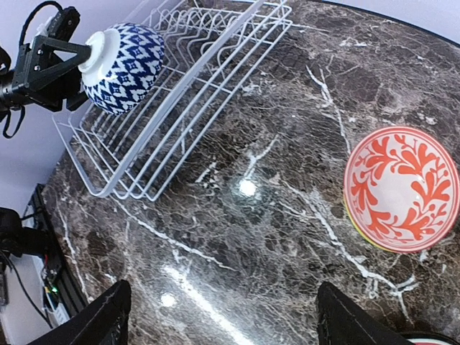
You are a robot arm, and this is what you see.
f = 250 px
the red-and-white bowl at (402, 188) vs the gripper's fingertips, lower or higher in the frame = higher
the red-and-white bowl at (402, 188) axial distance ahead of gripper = 118 mm
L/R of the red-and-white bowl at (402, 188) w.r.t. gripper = right
